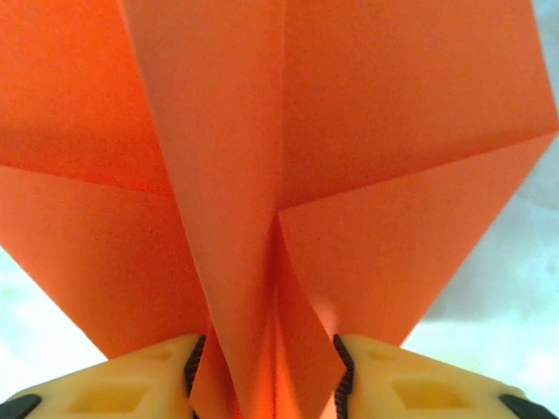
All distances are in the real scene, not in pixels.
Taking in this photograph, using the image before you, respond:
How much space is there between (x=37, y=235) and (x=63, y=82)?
0.028m

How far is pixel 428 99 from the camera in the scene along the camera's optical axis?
7.3 centimetres

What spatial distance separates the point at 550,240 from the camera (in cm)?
9.7

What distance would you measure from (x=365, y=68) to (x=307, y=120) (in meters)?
0.013

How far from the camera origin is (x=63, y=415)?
0.196 ft

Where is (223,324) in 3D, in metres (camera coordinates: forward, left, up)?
(0.070, 0.010, -0.020)

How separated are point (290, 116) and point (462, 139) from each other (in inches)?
1.32

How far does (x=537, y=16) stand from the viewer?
8.2cm

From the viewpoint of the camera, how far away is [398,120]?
73 millimetres

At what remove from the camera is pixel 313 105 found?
0.070m

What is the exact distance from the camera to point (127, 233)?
0.238ft

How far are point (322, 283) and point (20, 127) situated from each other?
0.062 m

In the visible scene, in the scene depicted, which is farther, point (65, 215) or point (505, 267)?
point (505, 267)

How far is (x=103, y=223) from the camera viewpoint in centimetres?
7.1

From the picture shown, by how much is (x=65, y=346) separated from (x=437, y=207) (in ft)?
0.333

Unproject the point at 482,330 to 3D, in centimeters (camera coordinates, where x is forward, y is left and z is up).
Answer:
(10.4, -5.3, -3.1)

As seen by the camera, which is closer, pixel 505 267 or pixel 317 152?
pixel 317 152

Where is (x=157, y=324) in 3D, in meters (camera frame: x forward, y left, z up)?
(0.080, 0.025, -0.023)

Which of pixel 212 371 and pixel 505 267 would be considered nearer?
pixel 212 371

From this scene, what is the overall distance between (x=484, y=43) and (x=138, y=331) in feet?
0.283

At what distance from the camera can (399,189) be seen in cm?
7.6
